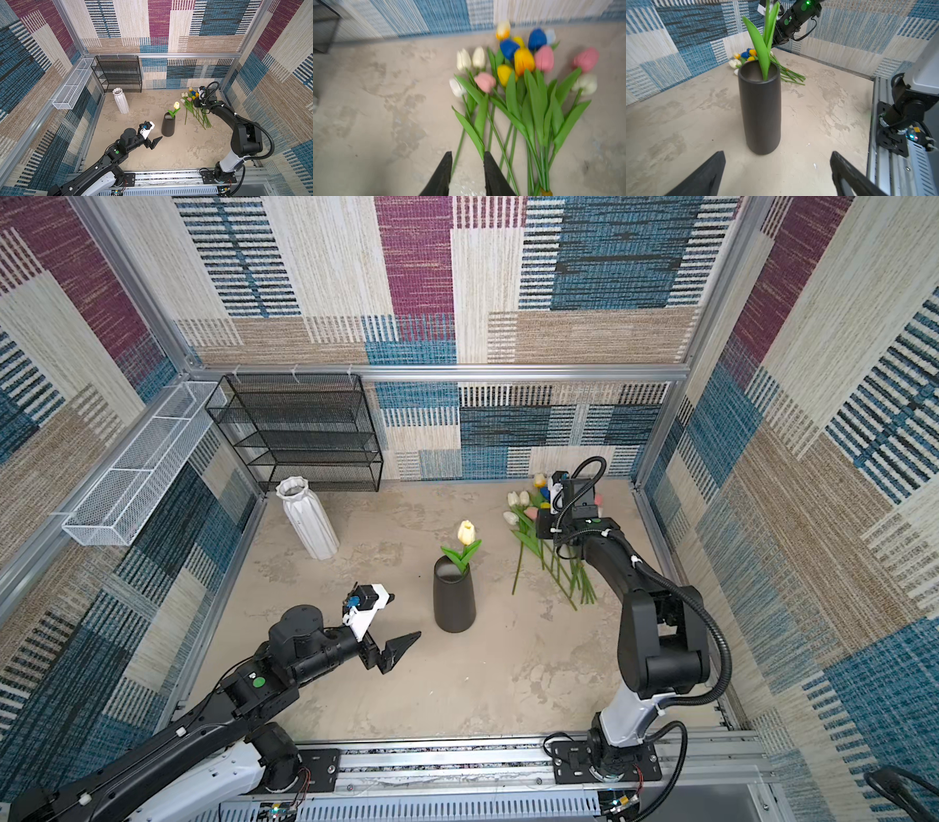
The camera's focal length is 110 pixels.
The dark vase located at (761,110) is located 0.099 m from the end effector's fingertips.
